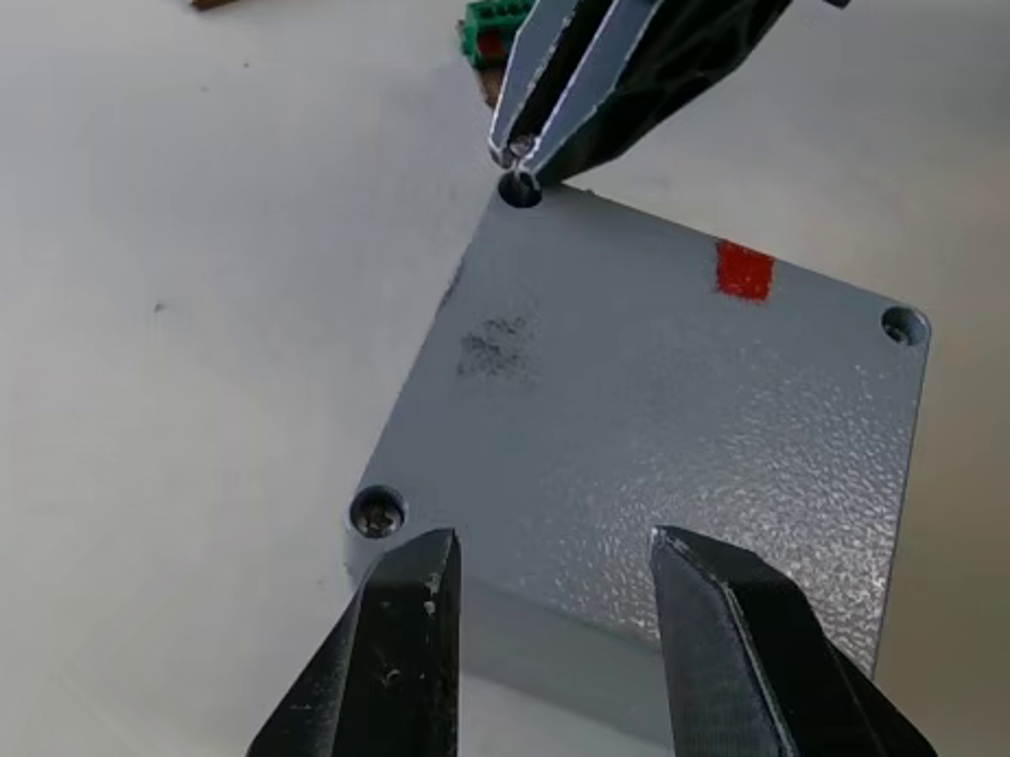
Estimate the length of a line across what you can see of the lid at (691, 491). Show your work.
Real span ≈ 7.5 cm
Opposite edges: (401, 389), (892, 563)
Span in the image = √((892 - 401)² + (563 - 389)²) = 521 px
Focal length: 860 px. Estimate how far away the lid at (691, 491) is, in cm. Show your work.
Distance = focal length × real span / span in the image = 860 × 7.5 / 521 = 12.4 cm
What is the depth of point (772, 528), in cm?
12.2
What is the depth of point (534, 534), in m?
0.12
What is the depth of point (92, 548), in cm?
17.0
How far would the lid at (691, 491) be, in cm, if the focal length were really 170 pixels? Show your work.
Distance = focal length × real span / span in the image = 170 × 7.5 / 521 = 2.4 cm
